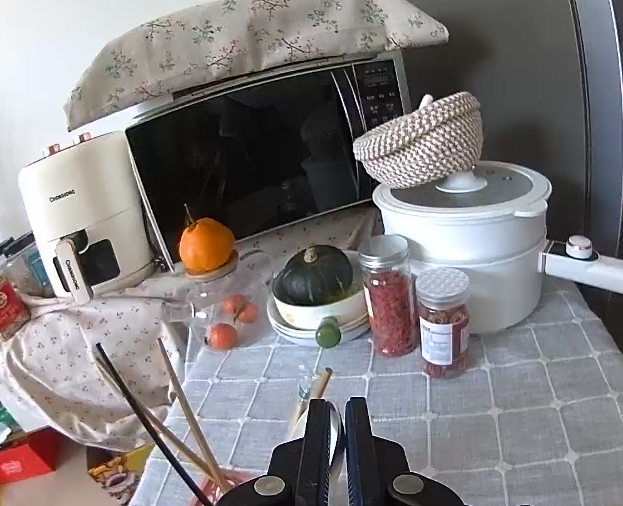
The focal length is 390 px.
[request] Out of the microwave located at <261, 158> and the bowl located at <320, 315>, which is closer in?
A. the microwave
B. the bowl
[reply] B. the bowl
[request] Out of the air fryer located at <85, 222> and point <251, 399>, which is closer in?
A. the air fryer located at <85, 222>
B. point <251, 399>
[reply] B. point <251, 399>
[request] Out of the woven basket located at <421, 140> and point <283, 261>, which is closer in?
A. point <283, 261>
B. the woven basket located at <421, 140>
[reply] B. the woven basket located at <421, 140>
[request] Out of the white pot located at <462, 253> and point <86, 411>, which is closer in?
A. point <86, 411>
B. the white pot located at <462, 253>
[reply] B. the white pot located at <462, 253>
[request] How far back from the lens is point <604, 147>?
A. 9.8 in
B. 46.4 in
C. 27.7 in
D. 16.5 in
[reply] D. 16.5 in
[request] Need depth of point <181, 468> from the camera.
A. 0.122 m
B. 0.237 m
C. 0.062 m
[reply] B. 0.237 m
